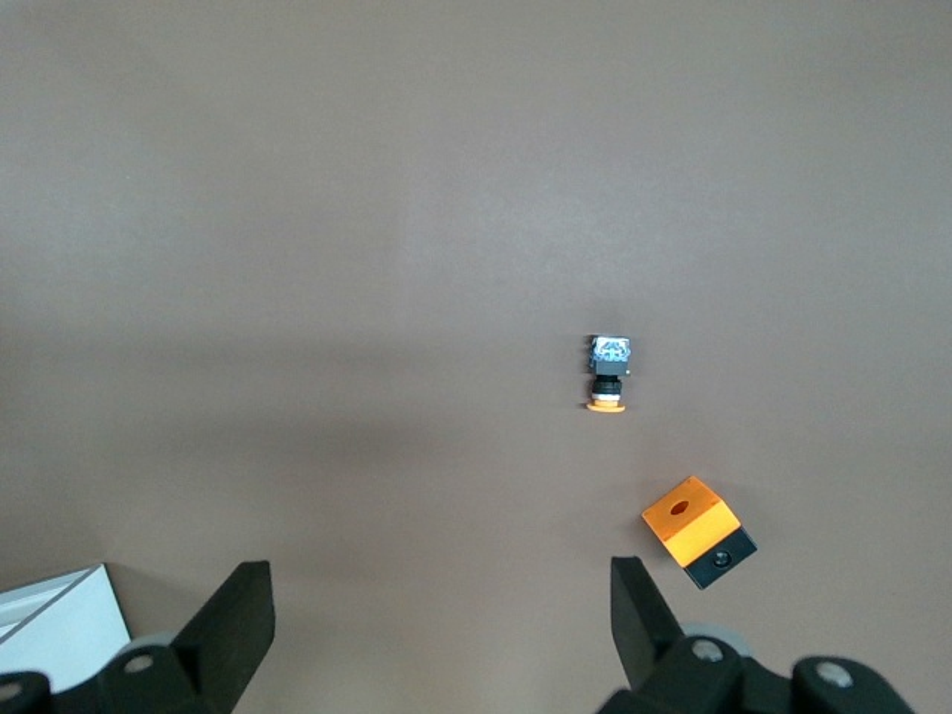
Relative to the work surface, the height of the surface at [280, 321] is 0.0 cm.
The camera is 59.4 cm above the work surface.
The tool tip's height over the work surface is 44.0 cm.
